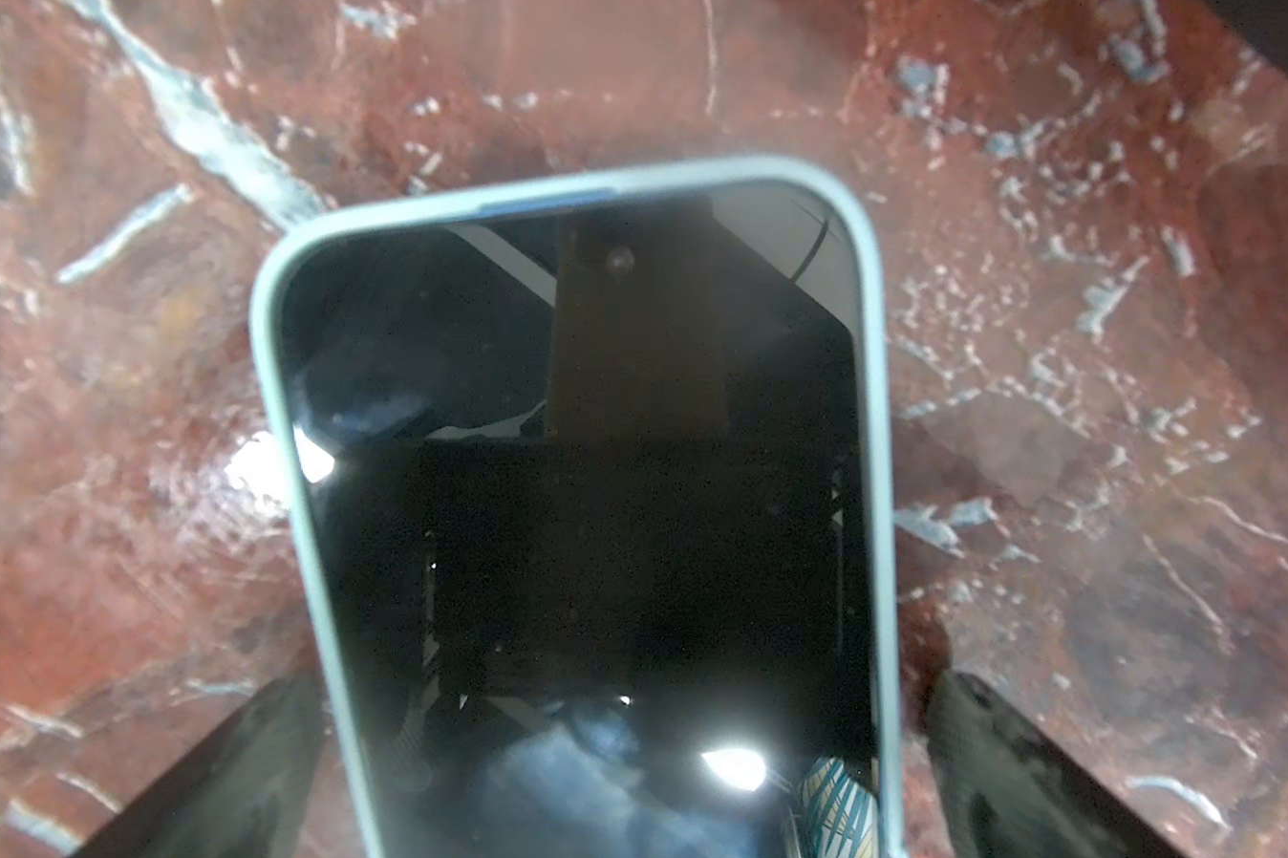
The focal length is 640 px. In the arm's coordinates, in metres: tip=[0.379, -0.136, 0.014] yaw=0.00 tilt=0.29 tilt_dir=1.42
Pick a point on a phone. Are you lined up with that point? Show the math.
Phone: at (577, 482)
Where the gripper would land: (619, 701)
Error right in the picture ≈ -0.006 m
Error up in the picture ≈ 0.033 m
Picture right, in the arm's axes = (cos(yaw), sin(yaw)) = (cos(0.00), sin(0.00)) = (1.000, 0.000)
Picture up, in the arm's axes = (-sin(yaw), cos(yaw)) = (0.000, 1.000)
Move = error right × picture right + error up × picture up = -0.006 × (1.000, 0.000) + 0.033 × (0.000, 1.000) = (-0.006, 0.033) m
New position = tip + move = (0.379, -0.136) + (-0.006, 0.033) = (0.373, -0.103) m
Distance to move = √((-0.006)² + 0.033²) = 0.034 m
Lined up (within 0.02 m)? 0.034 ≥ 0.02, so no
